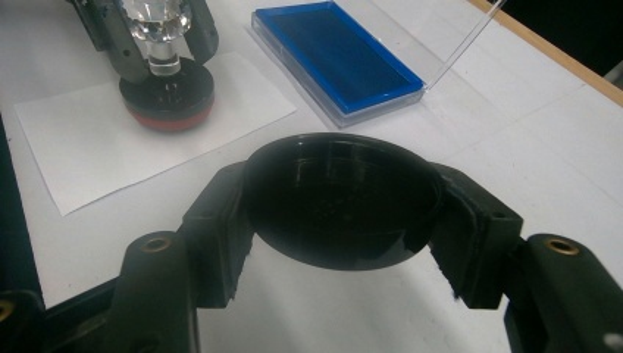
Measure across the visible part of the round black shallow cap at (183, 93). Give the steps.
True size ≈ 4.8 cm
Endpoints: (131, 113), (214, 82)
Size in pixels = √((214 − 131)² + (113 − 82)²) = 89 px
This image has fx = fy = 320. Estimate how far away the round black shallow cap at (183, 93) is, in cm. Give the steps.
Depth = focal length × true size ÷ size in pixels = 320 × 4.8 ÷ 89 = 17.3 cm
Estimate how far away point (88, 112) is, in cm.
19.3
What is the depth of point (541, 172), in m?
0.24
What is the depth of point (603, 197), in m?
0.24
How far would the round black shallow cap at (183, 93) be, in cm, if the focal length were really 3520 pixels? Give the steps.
Depth = focal length × true size ÷ size in pixels = 3520 × 4.8 ÷ 89 = 189.8 cm
